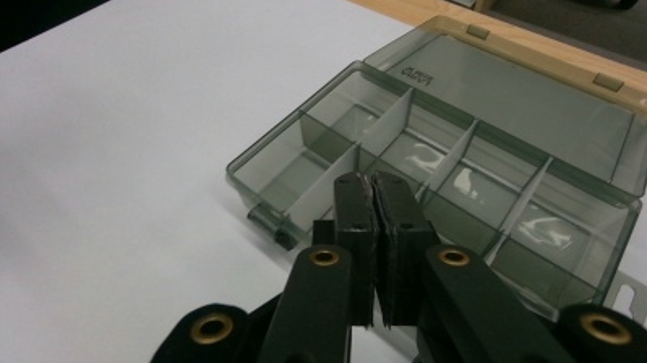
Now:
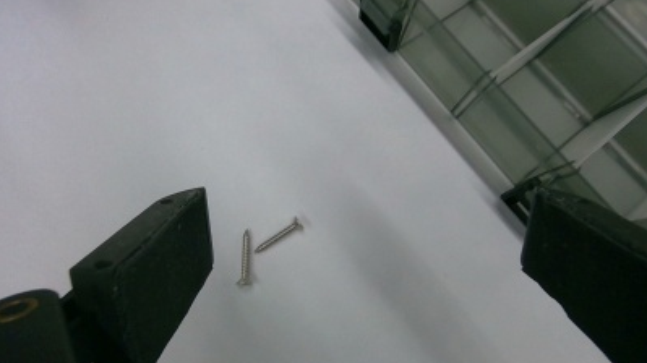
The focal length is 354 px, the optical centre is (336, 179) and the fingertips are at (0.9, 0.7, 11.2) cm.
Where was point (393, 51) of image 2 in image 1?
[289, 249]
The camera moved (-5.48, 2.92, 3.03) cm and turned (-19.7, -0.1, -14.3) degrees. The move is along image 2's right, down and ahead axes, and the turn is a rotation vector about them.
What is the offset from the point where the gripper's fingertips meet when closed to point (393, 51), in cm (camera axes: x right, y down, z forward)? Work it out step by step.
Match in image 1: (289, 249)
Lens distortion: small
Without the rotation = (289, 249) rotated by (19.7, 0.1, 14.3) degrees = (289, 114)
Parallax in x = 289 − 393 = -104 px
Pixels from centre = 289 − 336 = -47 px
Depth = (focal length × move right − pixels from centre × move ahead) ÷ parallax = (354 × (-5.48) − (-47) × 3.03) ÷ (-104) = (-1939.92 − (-142.41)) ÷ (-104) = -1797.51 ÷ (-104) = 17.3 cm
Right of the camera = (x − centre x) × depth ÷ focal length = (393 − 336) × 17.3 ÷ 354 = 2.8 cm
Down from the camera = (y − centre y) × depth ÷ focal length = (51 − 179) × 17.3 ÷ 354 = -6.3 cm
From the fingertips = (right, down, depth) − fingertips = (2.8, -6.3, 17.3) − (0.9, 0.7, 11.2) = (1.9, -7.0, 6.1) cm
Is that point where the fingertips would close? no
